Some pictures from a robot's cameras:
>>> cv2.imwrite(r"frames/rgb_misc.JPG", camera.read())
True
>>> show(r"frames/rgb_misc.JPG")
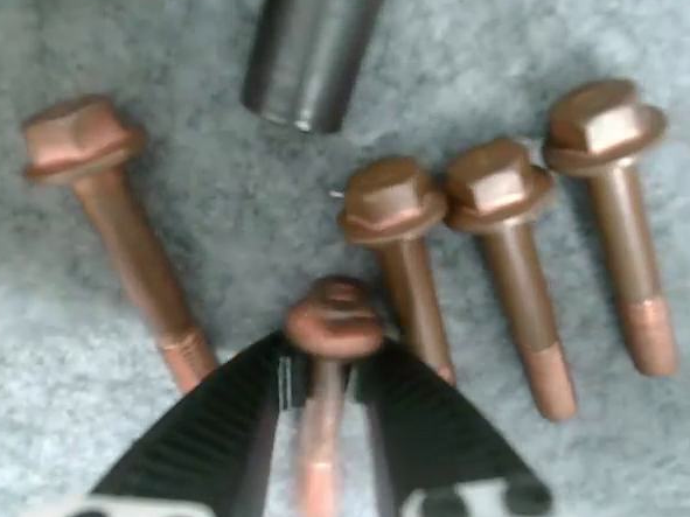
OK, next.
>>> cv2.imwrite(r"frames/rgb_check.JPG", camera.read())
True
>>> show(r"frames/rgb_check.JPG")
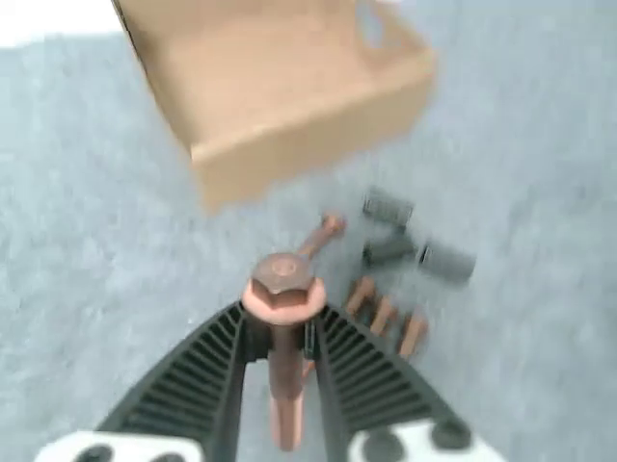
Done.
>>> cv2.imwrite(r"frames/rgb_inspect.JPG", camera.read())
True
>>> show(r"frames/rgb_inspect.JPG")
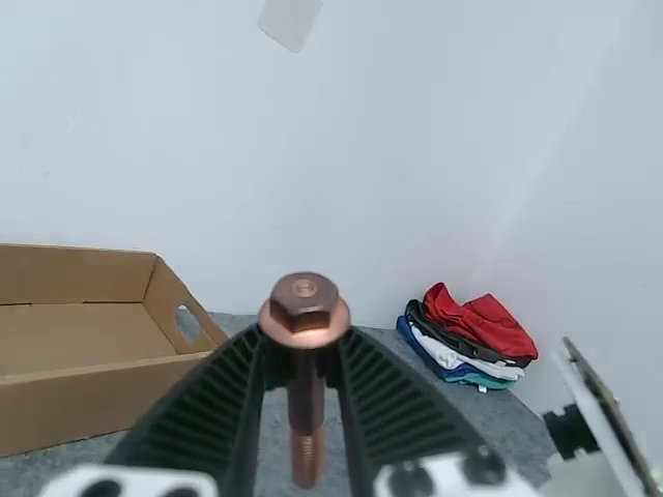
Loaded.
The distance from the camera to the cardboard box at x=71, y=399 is 0.329 m.
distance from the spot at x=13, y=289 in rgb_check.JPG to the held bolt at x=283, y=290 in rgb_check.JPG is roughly 0.263 m
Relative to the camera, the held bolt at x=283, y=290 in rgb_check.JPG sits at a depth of 0.108 m.
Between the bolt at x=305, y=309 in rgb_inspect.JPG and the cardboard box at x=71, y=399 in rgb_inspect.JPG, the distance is 0.292 m.
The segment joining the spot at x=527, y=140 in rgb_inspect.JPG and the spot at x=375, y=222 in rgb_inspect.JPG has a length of 0.297 m.
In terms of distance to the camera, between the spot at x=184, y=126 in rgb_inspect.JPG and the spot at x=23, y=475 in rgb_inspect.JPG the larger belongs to the spot at x=184, y=126 in rgb_inspect.JPG.
